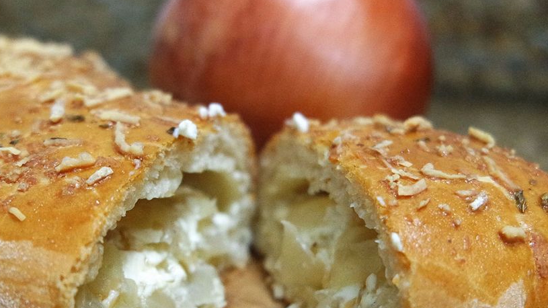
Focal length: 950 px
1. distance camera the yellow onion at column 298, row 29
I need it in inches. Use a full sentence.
Relative to the camera, the yellow onion at column 298, row 29 sits at a depth of 10.9 in.
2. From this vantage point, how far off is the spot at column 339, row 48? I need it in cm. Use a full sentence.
The range from the camera to the spot at column 339, row 48 is 27.8 cm.
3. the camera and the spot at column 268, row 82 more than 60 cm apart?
No
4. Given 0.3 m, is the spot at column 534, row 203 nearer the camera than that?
Yes
